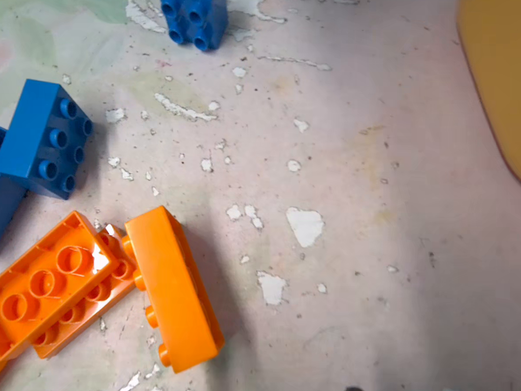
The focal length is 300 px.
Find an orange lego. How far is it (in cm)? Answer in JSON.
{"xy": [180, 312], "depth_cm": 12.1}
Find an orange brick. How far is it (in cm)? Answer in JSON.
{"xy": [71, 261], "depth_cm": 14.6}
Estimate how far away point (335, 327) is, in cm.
14.6
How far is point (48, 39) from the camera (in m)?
0.194
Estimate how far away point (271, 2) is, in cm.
18.6
